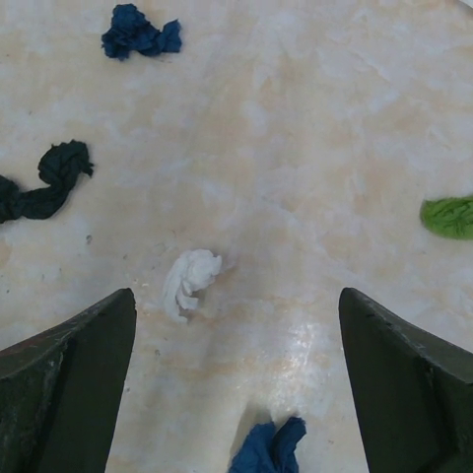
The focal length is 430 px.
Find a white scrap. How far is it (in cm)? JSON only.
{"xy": [190, 279], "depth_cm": 25.2}
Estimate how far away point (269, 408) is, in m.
0.26
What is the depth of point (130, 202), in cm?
27.4
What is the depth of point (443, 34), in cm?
29.6
